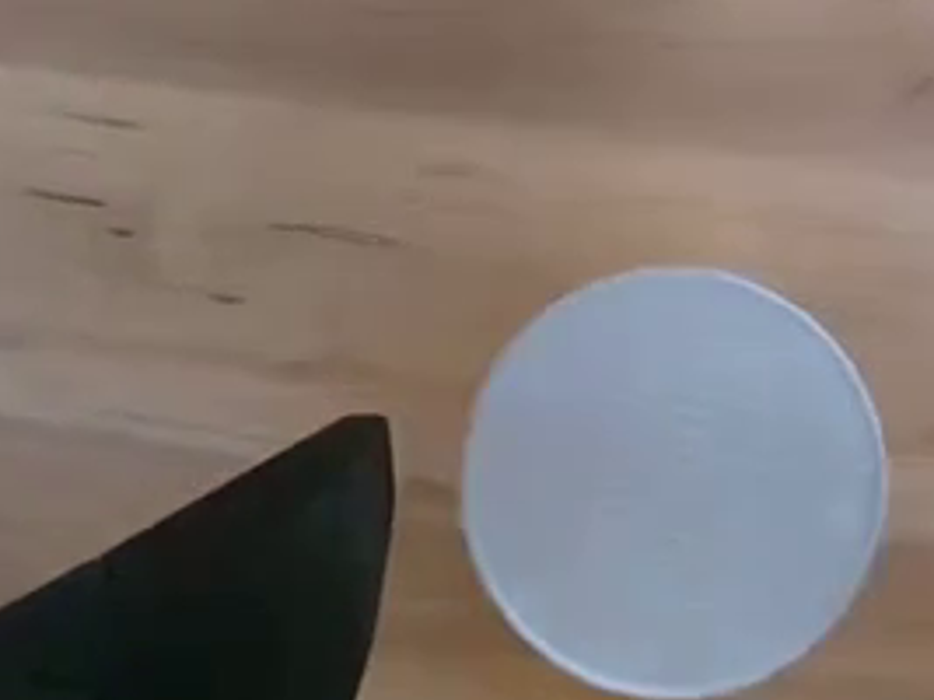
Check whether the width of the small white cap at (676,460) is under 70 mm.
Yes

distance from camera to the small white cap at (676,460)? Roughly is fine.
117 mm

